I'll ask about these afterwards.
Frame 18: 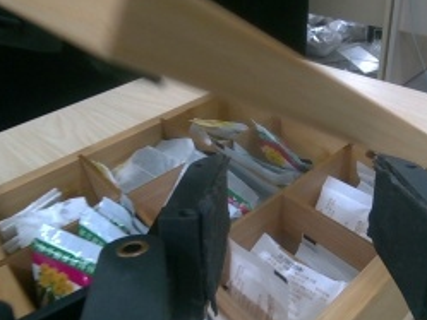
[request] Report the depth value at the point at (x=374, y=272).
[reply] 16.7 centimetres
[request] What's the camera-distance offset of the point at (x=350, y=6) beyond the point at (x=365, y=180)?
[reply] 138.9 centimetres
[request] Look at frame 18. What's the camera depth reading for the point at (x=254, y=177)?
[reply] 23.6 centimetres
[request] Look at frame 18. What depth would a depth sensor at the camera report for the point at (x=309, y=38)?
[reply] 217.3 centimetres
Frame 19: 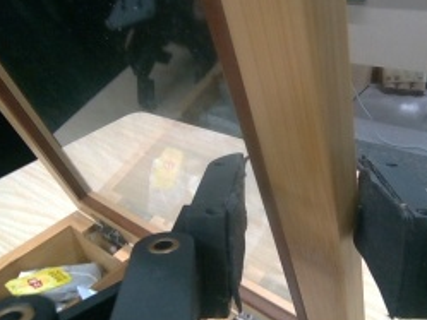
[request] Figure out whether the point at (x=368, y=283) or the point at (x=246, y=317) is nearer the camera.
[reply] the point at (x=246, y=317)
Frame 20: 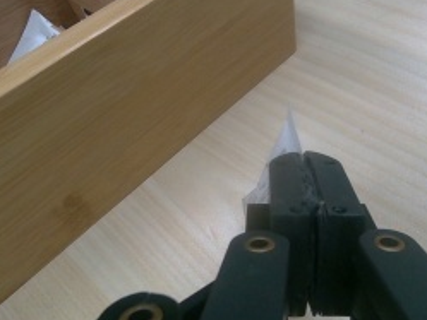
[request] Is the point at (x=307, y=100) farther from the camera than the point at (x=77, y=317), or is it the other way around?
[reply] the point at (x=307, y=100)
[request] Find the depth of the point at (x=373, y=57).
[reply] 20.2 centimetres
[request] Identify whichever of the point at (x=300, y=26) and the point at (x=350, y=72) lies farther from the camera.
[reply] the point at (x=300, y=26)
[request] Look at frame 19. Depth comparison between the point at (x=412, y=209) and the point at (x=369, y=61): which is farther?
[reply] the point at (x=369, y=61)
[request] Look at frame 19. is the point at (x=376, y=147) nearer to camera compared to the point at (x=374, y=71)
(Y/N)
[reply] Y
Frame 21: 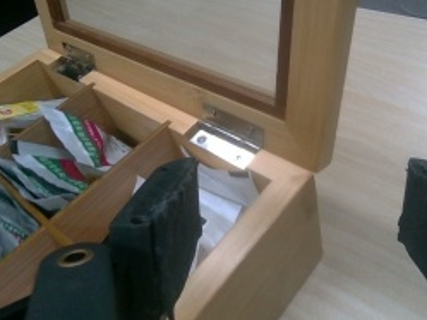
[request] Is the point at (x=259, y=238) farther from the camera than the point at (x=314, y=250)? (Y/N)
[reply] N
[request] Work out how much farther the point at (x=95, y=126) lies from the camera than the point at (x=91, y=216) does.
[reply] 4.3 centimetres
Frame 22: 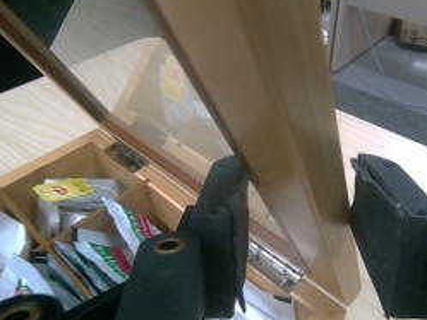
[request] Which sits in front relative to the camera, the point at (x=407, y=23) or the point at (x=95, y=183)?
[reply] the point at (x=95, y=183)
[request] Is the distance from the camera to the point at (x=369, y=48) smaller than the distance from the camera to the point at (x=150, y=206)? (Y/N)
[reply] N
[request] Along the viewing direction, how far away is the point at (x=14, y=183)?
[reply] 27.0 centimetres
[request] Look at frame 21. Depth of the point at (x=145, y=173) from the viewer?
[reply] 19.0 centimetres
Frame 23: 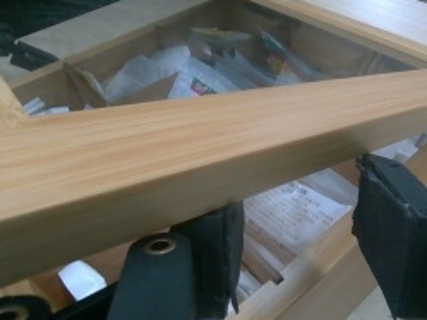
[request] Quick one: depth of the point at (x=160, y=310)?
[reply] 5.6 centimetres
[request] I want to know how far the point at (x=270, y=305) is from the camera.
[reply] 12.2 centimetres
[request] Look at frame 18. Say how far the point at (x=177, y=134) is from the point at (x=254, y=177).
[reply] 9.1 centimetres
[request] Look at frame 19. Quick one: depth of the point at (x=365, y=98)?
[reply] 191.9 centimetres
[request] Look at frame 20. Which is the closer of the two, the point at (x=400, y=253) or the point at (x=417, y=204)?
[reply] the point at (x=400, y=253)
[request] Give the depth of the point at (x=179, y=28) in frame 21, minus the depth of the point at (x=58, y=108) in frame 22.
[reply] -27.4 centimetres
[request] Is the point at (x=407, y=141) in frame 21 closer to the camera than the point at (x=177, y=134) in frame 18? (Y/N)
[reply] Y
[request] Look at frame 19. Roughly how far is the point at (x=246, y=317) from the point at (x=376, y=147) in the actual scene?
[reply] 152.0 centimetres
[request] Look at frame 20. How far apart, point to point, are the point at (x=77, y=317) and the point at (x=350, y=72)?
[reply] 17.5 centimetres
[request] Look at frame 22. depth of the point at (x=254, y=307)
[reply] 20.5 centimetres
